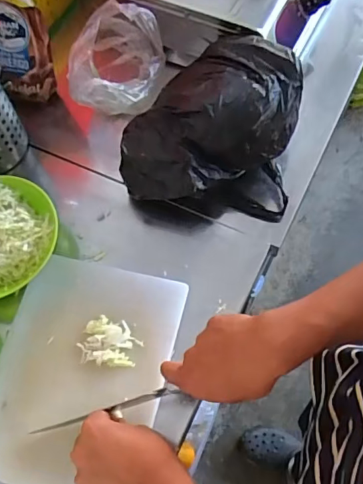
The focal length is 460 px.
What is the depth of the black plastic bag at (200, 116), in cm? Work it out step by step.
Edges: (242, 33), (242, 213)
Actual size: about 25.1 cm
Apparent size = 213 - 33 = 180 px
Depth = focal length * actual size / apparent size = 460 * 25.1 / 180 = 64.1 cm
